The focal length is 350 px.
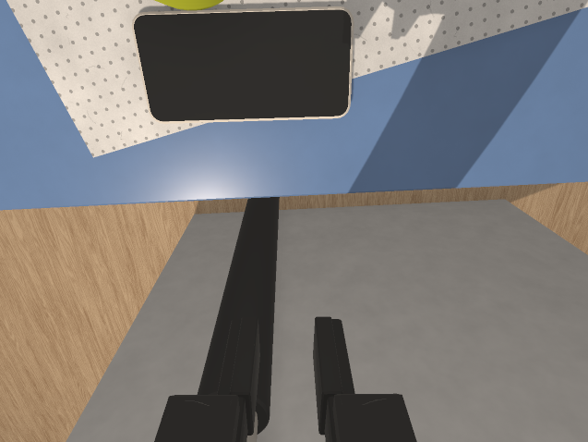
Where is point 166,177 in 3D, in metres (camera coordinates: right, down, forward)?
(-0.110, -0.038, 0.300)

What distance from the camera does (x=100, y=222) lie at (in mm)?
1096

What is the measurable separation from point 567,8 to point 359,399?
31.0 cm

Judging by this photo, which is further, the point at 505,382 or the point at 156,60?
the point at 505,382

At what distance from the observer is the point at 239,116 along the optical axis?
26.9 cm

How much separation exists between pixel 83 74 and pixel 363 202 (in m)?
0.905

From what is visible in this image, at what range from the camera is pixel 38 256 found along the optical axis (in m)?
1.145

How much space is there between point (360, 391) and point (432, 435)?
0.104 m

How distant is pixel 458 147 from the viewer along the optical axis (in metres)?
0.294

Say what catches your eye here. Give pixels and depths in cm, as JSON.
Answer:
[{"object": "phone", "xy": [246, 64], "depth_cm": 25.3}]

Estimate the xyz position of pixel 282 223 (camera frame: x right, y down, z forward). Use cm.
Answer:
(-3.4, 0.6, 100.5)

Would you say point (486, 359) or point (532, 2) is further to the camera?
point (486, 359)

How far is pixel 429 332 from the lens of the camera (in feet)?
1.965

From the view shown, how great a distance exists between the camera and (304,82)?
25.9 cm

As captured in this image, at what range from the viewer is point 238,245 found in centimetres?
70.6

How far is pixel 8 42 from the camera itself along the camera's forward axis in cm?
25.3

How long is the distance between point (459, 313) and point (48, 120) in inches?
26.15

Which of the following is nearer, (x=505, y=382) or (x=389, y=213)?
(x=505, y=382)
